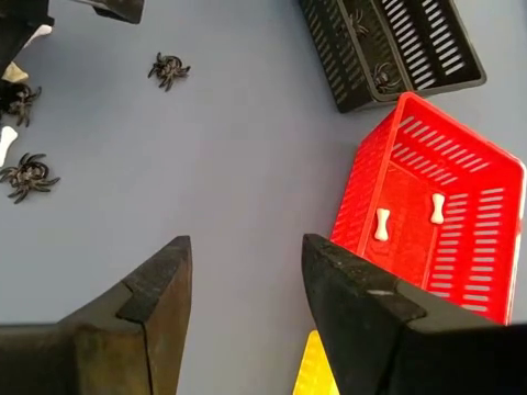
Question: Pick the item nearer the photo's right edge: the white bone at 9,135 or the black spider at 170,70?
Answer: The black spider

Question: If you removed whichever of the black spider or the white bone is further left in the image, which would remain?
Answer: The black spider

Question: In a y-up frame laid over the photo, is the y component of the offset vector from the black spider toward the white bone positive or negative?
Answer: Negative

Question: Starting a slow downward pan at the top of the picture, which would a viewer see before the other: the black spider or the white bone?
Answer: The black spider

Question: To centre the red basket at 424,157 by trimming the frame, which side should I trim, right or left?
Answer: Left

